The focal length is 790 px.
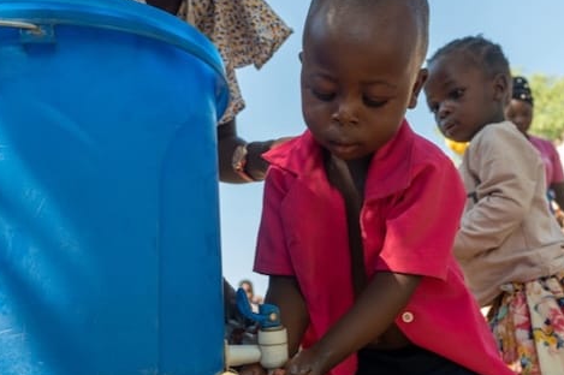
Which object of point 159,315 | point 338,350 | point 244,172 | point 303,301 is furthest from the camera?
point 244,172

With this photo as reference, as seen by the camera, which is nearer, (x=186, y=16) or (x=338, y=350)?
(x=338, y=350)

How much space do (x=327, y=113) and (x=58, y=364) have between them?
2.59ft

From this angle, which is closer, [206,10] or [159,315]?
[159,315]

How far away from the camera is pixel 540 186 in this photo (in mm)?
2339

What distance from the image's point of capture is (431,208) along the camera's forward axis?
4.93ft

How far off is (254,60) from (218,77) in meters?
0.92

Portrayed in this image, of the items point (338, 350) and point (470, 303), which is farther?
point (470, 303)

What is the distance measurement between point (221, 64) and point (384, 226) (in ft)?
1.89

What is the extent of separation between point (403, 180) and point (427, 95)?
3.83ft

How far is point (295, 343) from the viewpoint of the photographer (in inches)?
62.8

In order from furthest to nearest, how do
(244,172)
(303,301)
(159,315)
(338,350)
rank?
(244,172)
(303,301)
(338,350)
(159,315)

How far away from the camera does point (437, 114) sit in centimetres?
260

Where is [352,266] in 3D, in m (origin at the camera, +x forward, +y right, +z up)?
(1.64, 0.15, -0.17)

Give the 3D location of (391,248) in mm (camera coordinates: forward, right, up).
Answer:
(1456, 205, -113)

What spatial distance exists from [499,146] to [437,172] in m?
0.85

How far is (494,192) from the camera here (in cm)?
226

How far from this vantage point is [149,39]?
1.03 m

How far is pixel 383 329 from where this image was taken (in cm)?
143

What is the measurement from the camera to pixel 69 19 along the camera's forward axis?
0.96m

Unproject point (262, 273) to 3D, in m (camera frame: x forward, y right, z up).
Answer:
(1.65, -0.04, -0.18)

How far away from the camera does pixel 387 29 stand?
151cm

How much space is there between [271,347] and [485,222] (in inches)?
44.1
